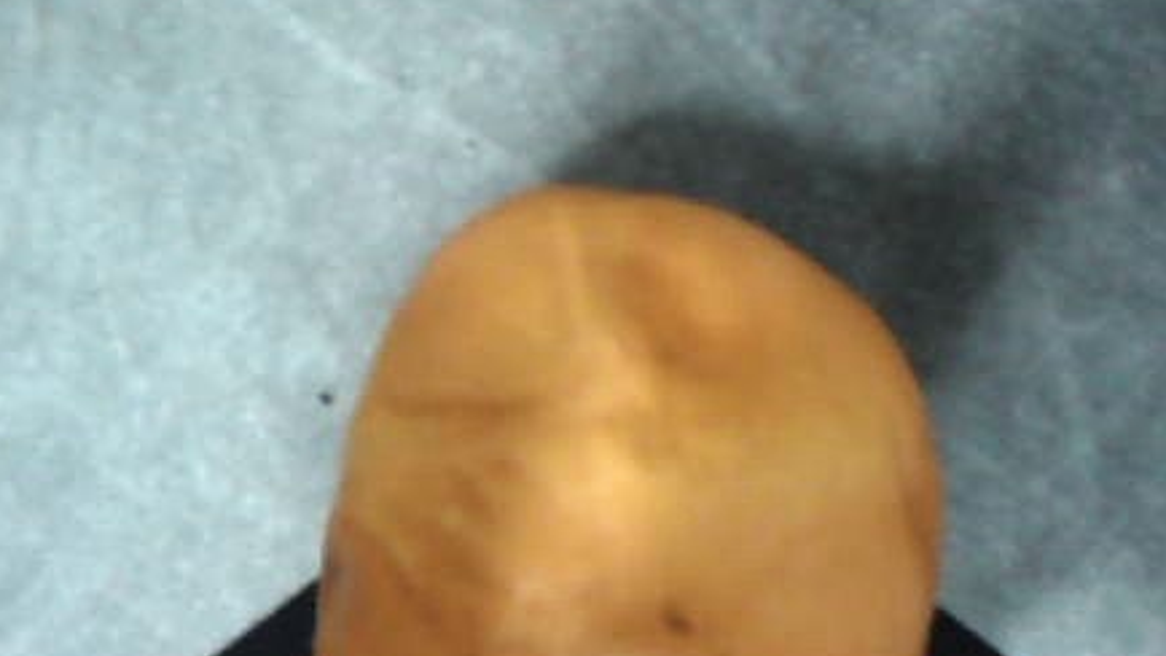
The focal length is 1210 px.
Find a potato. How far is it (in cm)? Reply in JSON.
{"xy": [624, 471], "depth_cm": 8.3}
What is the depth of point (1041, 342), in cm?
11.8
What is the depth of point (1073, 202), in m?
0.11
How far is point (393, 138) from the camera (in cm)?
12.4
